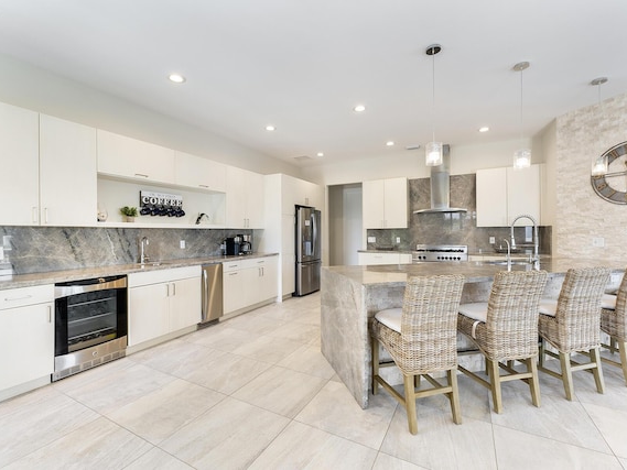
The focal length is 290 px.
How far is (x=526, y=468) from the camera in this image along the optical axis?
5.01 feet

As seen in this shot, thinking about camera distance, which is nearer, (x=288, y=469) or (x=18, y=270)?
(x=288, y=469)

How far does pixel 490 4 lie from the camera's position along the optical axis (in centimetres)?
203

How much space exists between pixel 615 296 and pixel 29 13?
5.21m

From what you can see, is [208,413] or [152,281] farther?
[152,281]

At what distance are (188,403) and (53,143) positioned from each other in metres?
2.53

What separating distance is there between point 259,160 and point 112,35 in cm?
342

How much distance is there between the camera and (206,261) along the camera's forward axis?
3.85 metres

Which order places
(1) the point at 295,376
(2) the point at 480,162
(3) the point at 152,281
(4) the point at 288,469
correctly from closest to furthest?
(4) the point at 288,469 → (1) the point at 295,376 → (3) the point at 152,281 → (2) the point at 480,162

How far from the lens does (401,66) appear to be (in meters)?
2.78

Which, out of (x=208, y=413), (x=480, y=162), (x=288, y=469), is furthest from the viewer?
(x=480, y=162)

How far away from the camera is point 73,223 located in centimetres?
274

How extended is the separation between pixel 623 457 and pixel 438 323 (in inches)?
44.8

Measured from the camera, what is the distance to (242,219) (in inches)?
190

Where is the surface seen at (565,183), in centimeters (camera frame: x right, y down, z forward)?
(333, -68, 391)

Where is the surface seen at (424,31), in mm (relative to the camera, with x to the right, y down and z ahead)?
(867, -1589, 2300)

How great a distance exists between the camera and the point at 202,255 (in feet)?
14.8

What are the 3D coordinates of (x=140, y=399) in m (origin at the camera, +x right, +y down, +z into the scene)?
(-1.30, 1.24, 2.21)

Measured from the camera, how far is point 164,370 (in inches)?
105

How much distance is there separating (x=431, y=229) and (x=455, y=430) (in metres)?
4.27

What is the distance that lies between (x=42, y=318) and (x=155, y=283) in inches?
38.4

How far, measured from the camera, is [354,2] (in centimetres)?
201

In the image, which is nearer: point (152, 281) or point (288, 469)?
point (288, 469)
